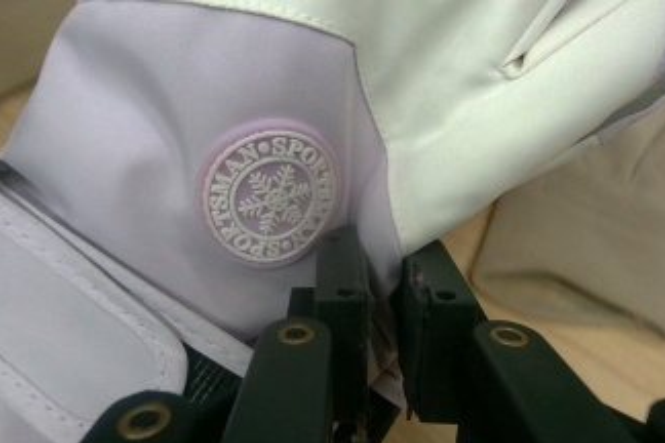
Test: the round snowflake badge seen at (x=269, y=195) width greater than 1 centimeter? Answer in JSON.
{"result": true}
